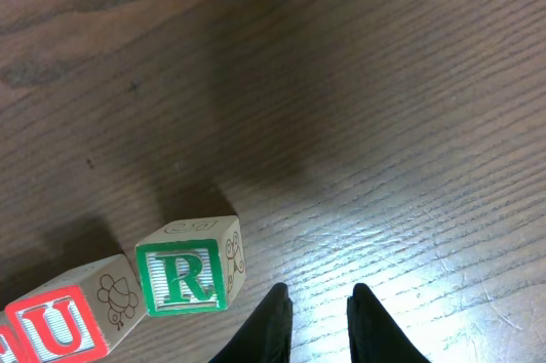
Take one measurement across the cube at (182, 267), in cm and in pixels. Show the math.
Actual size ~ 4.0 cm
Edge pixels: (139, 272), (244, 260)
Apparent size = sqrt((244 - 139)**2 + (272 - 260)**2) = 106 px
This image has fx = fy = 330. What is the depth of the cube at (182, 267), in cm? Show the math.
Depth = focal length * actual size / apparent size = 330 * 4.0 / 106 = 12.5 cm
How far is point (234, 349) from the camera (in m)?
0.063
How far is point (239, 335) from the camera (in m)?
0.068
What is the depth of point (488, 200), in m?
0.143
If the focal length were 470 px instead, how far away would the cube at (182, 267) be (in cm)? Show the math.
Depth = focal length * actual size / apparent size = 470 * 4.0 / 106 = 17.7 cm
